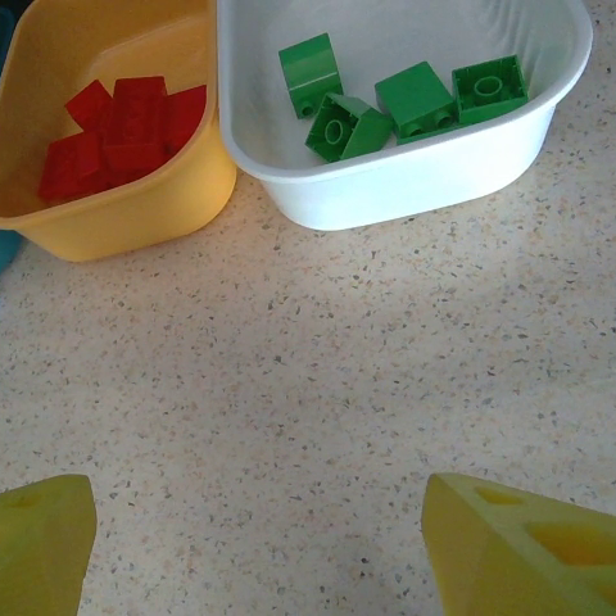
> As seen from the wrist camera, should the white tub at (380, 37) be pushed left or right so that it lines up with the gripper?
left
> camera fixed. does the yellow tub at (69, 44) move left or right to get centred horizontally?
right
